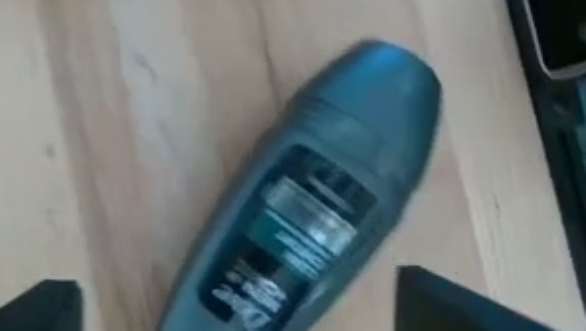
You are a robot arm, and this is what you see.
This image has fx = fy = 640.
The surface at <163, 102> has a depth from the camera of 8 in.
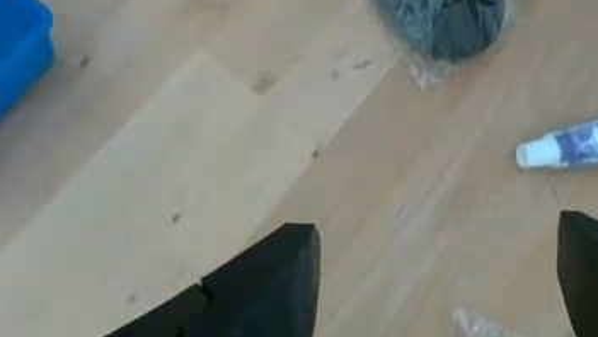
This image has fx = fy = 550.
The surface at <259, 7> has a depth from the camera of 13 in.
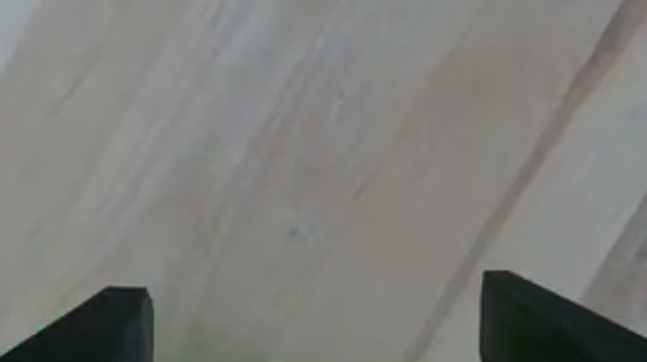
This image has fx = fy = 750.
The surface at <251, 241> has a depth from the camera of 11 in.
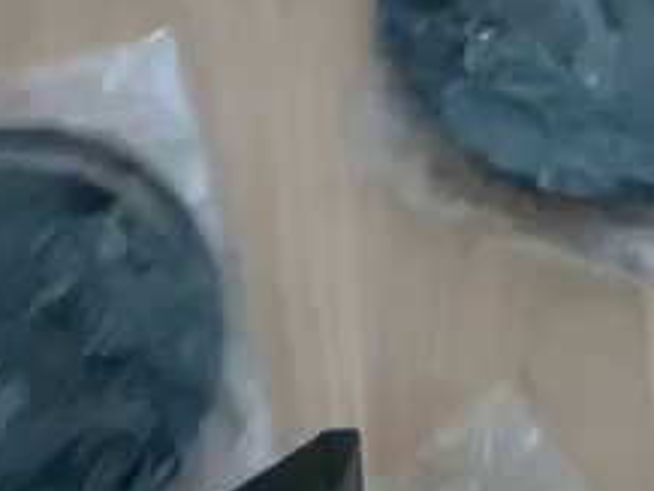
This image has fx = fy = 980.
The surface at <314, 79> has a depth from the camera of 7 in.
